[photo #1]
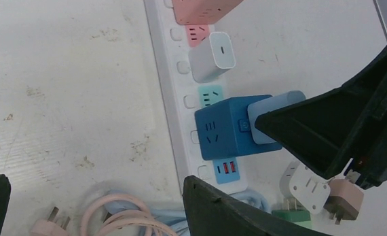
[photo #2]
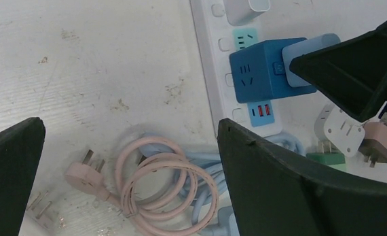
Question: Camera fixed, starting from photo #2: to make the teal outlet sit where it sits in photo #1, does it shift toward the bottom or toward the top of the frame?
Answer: toward the bottom

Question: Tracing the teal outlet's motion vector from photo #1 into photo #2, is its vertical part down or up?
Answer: up

